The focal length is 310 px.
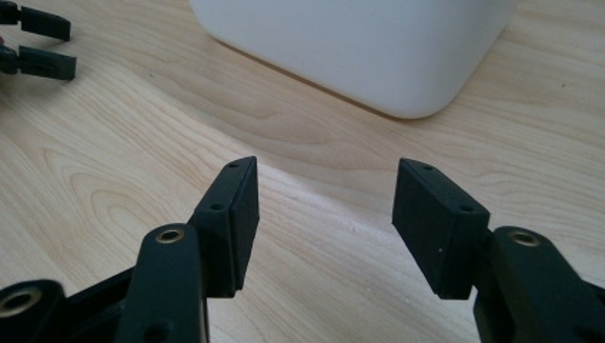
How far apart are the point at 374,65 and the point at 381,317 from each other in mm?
143

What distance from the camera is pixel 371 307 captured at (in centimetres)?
16.2

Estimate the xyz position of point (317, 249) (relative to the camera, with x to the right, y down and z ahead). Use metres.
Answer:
(0.009, 0.046, 0.183)

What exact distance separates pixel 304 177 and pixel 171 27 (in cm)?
23.8

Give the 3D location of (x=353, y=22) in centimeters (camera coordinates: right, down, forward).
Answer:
(2.8, -8.3, 17.1)

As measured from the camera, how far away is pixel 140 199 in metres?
0.218

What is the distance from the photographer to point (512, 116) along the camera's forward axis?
0.211 metres

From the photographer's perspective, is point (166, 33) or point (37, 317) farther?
point (166, 33)

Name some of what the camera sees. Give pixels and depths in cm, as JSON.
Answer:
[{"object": "table", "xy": [107, 143], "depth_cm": 25.0}, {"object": "white tub", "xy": [357, 43], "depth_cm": 18.2}]

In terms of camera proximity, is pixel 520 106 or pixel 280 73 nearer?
pixel 520 106

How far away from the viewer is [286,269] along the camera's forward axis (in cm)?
17.9

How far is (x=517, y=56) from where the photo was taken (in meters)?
0.239

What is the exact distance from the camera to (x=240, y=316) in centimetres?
16.9

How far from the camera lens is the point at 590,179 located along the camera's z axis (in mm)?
182

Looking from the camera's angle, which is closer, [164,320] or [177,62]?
[164,320]

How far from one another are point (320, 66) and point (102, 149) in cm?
18.5

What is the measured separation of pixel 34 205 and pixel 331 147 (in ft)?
0.729

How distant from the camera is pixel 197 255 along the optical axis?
6.3 centimetres
